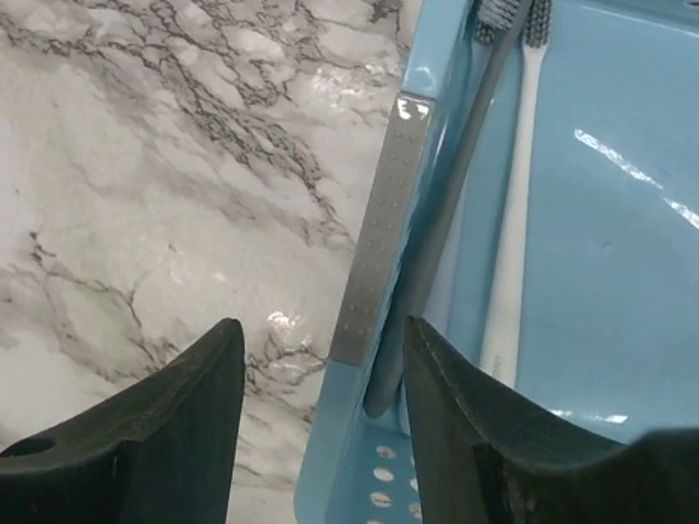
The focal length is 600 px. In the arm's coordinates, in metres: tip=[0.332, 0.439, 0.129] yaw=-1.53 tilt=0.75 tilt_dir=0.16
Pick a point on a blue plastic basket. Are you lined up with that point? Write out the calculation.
Blue plastic basket: at (678, 269)
Spot straight below the gripper: (336, 311)
Offset right in the picture: about 0.129 m
Offset up in the picture: about 0.000 m
Picture right, in the arm's axes = (cos(yaw), sin(yaw)) = (cos(-1.53), sin(-1.53)) = (0.041, -0.999)
Picture up, in the arm's axes = (-sin(yaw), cos(yaw)) = (0.999, 0.041)
Move = offset right * picture right + offset up * picture up = 0.129 * (0.041, -0.999) + 0.000 * (0.999, 0.041) = (0.005, -0.129) m
Goal = tip + move = (0.332, 0.439) + (0.005, -0.129) = (0.337, 0.310) m
Length of the move = sqrt(0.005^2 + (-0.129)^2) = 0.129 m
Lined up (within 0.02 m)? 0.129 >= 0.02, so no
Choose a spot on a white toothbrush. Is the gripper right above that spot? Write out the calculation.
White toothbrush: at (502, 327)
Spot straight below the gripper: (336, 311)
Offset right in the picture: about 0.058 m
Offset up in the picture: about -0.024 m
Picture right, in the arm's axes = (cos(yaw), sin(yaw)) = (cos(-1.53), sin(-1.53)) = (0.041, -0.999)
Picture up, in the arm's axes = (-sin(yaw), cos(yaw)) = (0.999, 0.041)
Move = offset right * picture right + offset up * picture up = 0.058 * (0.041, -0.999) + (-0.024) * (0.999, 0.041) = (-0.022, -0.059) m
Goal = tip + move = (0.332, 0.439) + (-0.022, -0.059) = (0.310, 0.380) m
Length of the move = sqrt((-0.022)^2 + (-0.059)^2) = 0.063 m
Lined up (within 0.02 m)? 0.063 >= 0.02, so no
